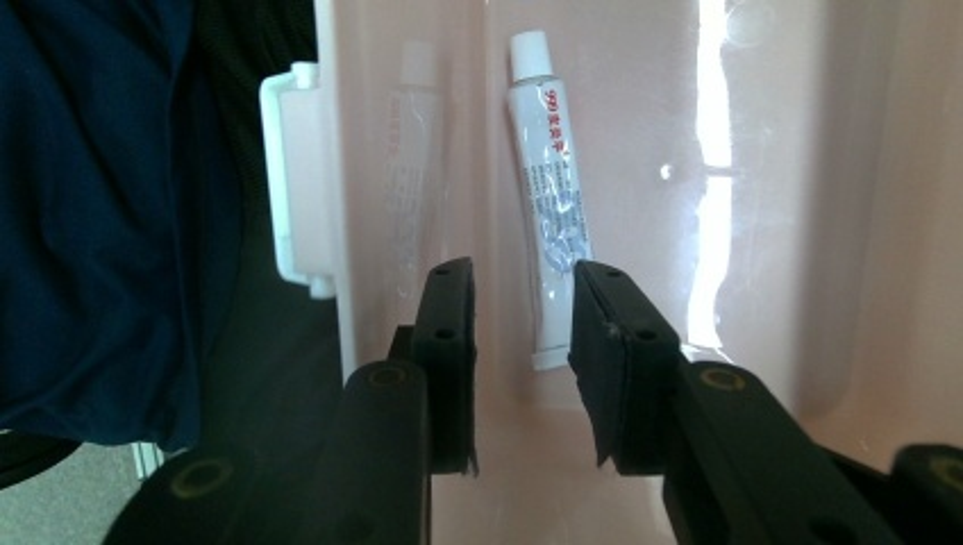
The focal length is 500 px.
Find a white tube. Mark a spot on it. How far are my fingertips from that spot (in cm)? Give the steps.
Where the fingertips would meet: at (519, 300), depth: about 11.2 cm
White tube: at (550, 194), depth: about 18.6 cm
Forward = object depth - fingertip depth = 18.6 - 11.2 = 7.4 cm
Right of the fingertips: about 1.8 cm
Down from the fingertips: about -3.6 cm
Straight-line distance = sqrt(forward^2 + right^2 + down^2) = sqrt(7.4^2 + 1.8^2 + (-3.6)^2) = 8.4 cm
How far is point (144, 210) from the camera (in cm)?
26.6
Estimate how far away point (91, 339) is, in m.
0.282
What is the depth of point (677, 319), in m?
0.203
